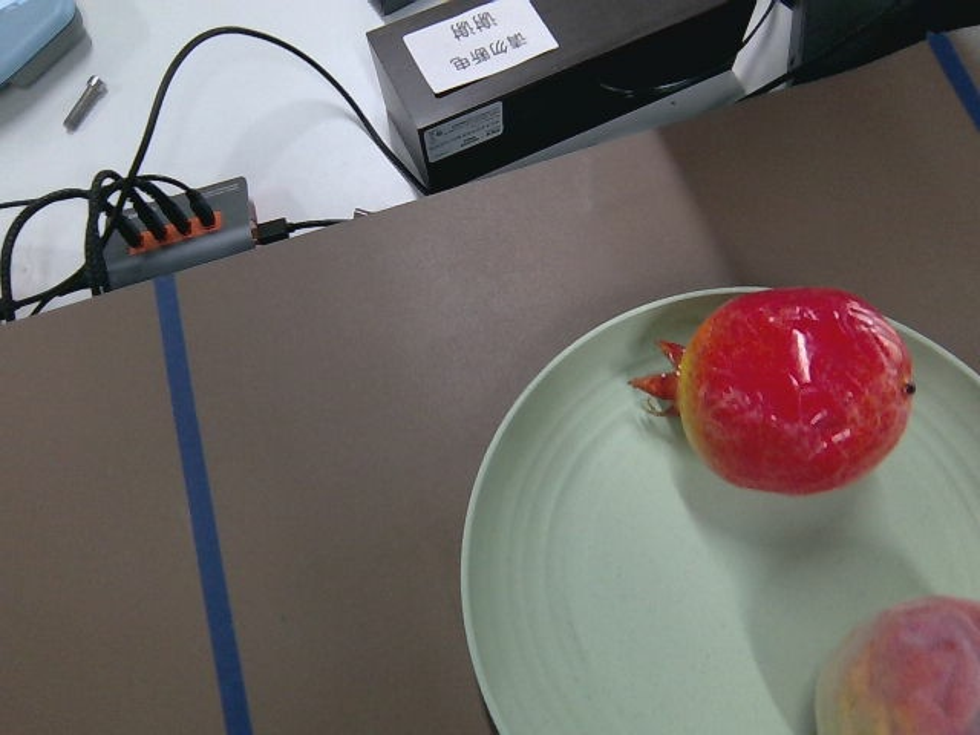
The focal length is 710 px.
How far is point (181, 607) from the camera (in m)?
0.308
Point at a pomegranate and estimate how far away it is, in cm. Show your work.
Position in the image: (790, 386)
Opposite edges: (709, 465), (867, 303)
Span in pixels = √((867 − 709)² + (465 − 303)²) = 226 px
Physical span ≈ 8.0 cm
Distance from the camera = focal length × physical span ÷ span in pixels = 710 × 8.0 ÷ 226 = 25.1 cm
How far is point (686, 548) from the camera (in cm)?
28.8
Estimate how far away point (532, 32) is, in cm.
40.3
